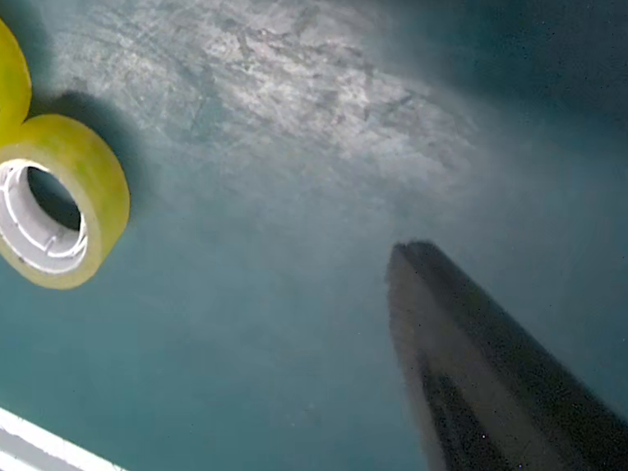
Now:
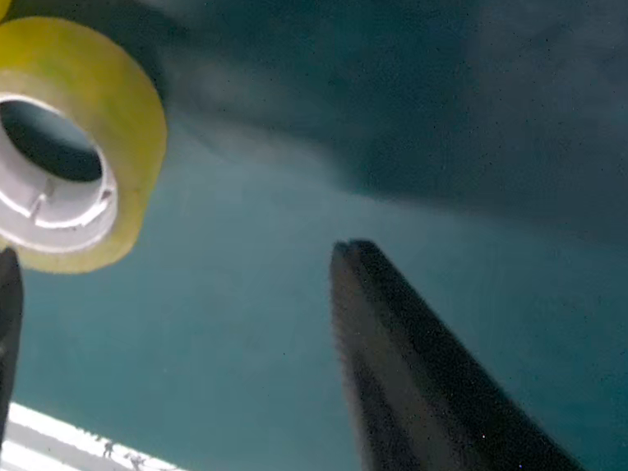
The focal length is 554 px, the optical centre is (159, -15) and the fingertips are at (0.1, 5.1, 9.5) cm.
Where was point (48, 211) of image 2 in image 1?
[56, 247]
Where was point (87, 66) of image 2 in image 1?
[68, 142]
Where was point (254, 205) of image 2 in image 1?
[191, 240]
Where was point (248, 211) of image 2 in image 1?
[188, 245]
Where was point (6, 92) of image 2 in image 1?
[19, 159]
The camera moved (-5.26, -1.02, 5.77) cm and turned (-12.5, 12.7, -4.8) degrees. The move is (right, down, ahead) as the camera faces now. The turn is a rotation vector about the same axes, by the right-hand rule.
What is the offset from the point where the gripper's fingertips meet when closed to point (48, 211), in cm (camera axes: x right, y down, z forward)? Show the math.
Match in image 1: (56, 247)
Lens distortion: small
With the camera's turn undone = (56, 247) rotated by (12.5, -12.7, 4.8) degrees = (-83, 109)
Shift in x = -83 - 48 = -131 px
Pixels from centre = -83 - 159 = -242 px
Depth = (focal length * move right - pixels from centre * move ahead) / shift = (554 * (-5.26) - (-242) * 5.77) / (-131) = (-2914.04 - (-1396.34)) / (-131) = -1517.7 / (-131) = 11.6 cm
Right of the camera ≈ -2.3 cm
Down from the camera ≈ 4.4 cm
Offset = (right, down, depth) - fingertips = (-2.3, 4.4, 11.6) - (0.1, 5.1, 9.5) = (-2.4, -0.7, 2.1) cm
If I closed now, would that point be between the fingertips? no
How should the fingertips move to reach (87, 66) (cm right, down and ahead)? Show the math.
Match in image 1: (68, 142)
Lens distortion: small
With the camera's turn undone = (68, 142) rotated by (12.5, -12.7, 4.8) degrees = (-68, 9)
Shift in x = -68 - 87 = -155 px
Pixels from centre = -68 - 159 = -227 px
Depth = (focal length * move right - pixels from centre * move ahead) / shift = (554 * (-5.26) - (-227) * 5.77) / (-155) = (-2914.04 - (-1309.79)) / (-155) = -1604.25 / (-155) = 10.3 cm
Right of the camera = (x - centre x) * depth / focal length = (87 - 159) * 10.3 / 554 = -1.3 cm
Down from the camera = (y - centre y) * depth / focal length = (66 - (-15)) * 10.3 / 554 = 1.5 cm
Offset = (right, down, depth) - fingertips = (-1.3, 1.5, 10.3) - (0.1, 5.1, 9.5) = (-1.4, -3.6, 0.8) cm
If I closed now, would that point be between the fingertips? no
